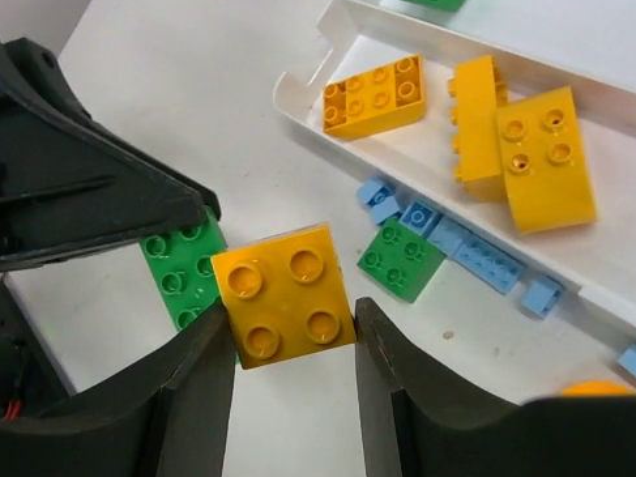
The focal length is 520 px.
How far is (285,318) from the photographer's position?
0.434 feet

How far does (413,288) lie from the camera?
26.2 cm

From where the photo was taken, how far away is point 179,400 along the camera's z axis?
8.4 cm

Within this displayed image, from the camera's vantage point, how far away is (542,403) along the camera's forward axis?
36 mm

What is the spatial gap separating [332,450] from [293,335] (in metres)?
0.169

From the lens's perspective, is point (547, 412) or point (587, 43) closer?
point (547, 412)

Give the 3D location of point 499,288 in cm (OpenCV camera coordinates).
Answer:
(8.7, 2.4, 24.7)

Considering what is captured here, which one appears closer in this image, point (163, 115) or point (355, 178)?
point (355, 178)

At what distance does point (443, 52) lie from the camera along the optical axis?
0.952 ft

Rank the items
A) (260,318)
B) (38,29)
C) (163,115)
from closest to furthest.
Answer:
(260,318)
(163,115)
(38,29)

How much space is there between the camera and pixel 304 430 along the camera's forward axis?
0.288m

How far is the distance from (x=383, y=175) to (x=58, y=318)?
32.4 centimetres

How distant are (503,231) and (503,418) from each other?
0.747ft

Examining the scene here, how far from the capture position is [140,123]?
0.450 meters

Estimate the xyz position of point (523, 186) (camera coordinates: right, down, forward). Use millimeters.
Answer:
(86, -22, 217)

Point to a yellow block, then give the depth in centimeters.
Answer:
(282, 279), 13.1 centimeters

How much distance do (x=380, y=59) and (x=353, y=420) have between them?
0.216m

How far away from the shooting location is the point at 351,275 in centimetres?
29.8
